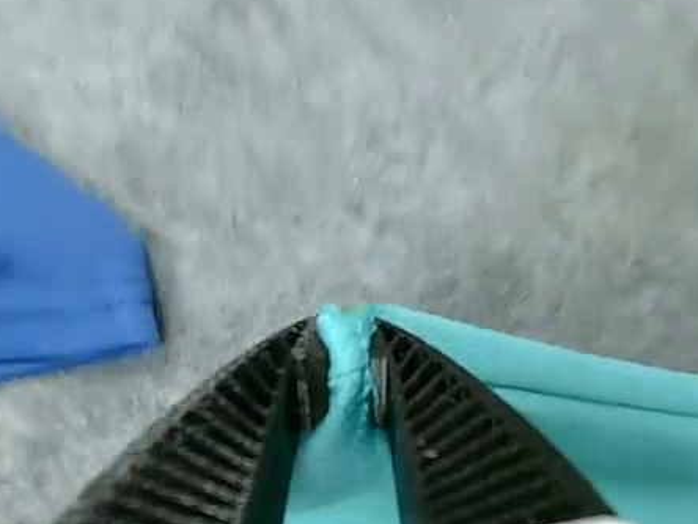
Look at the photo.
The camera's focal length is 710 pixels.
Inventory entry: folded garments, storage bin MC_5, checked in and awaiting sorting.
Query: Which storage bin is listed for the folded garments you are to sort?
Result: Bin MC_5
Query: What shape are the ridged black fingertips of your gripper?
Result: They are wedge-like, tapering toward the tips where they meet the fabric.
Query: what depth is the point at (19,365) at
Answer in m.
Result: ~0.185 m
Query: The point at (120,184) vs the point at (357,479), which is nearer the lens?
Result: the point at (357,479)
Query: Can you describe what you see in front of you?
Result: I see a mottled grey surface with pieces of fabric lying on it. My two black ridged fingers are at the bottom of the view, and there is fabric bunched up between them. Another piece of fabric comes in from the left edge.
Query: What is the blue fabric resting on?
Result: The blue fabric is resting on the mottled grey surface.
Query: How much further from the camera does the point at (448,27) appear to be than the teal shirt at (643,433)? Answer in m.
Result: ~0.071 m
